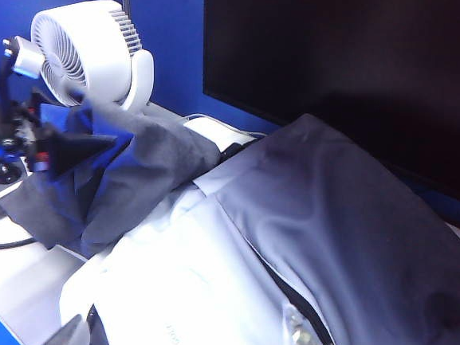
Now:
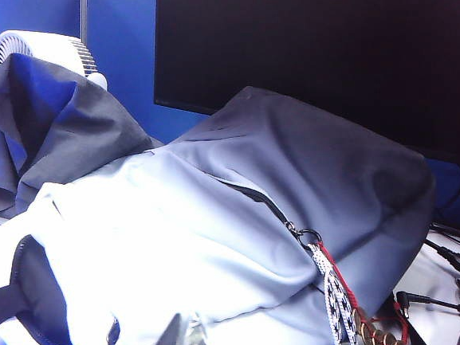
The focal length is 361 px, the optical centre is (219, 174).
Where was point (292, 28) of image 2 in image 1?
[368, 50]
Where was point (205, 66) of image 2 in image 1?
[259, 69]
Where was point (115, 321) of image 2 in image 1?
out of view
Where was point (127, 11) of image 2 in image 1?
out of view
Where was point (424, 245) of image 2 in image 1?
out of view
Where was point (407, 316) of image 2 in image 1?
out of view
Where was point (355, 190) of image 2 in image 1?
[407, 310]
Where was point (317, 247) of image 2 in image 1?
out of view
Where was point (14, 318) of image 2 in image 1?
out of view
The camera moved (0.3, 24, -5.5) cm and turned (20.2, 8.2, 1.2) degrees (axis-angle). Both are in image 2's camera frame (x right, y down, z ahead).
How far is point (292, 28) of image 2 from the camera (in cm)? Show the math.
Match in image 1: (368, 50)
Lens distortion: small
Without the rotation = (368, 50) rotated by (-20.2, -8.2, -1.2) degrees = (303, 182)
Parallax in y = 182 - 28 = 154 px
Pixels from centre = 182 - 174 = 8 px
Depth = (focal length · move down - pixels from centre · move ahead) / parallax = (361 · 24 - 8 · (-5.5)) / 154 = (8664 - (-44)) / 154 = 8708 / 154 = 56.5 cm
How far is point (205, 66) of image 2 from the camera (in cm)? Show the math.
Match in image 1: (259, 69)
Lens distortion: small
Without the rotation = (259, 69) rotated by (-20.2, -8.2, -1.2) degrees = (205, 199)
Parallax in y = 199 - 66 = 133 px
Pixels from centre = 199 - 174 = 25 px
Depth = (focal length · move down - pixels from centre · move ahead) / parallax = (361 · 24 - 25 · (-5.5)) / 133 = (8664 - (-137.5)) / 133 = 8801.5 / 133 = 66.2 cm
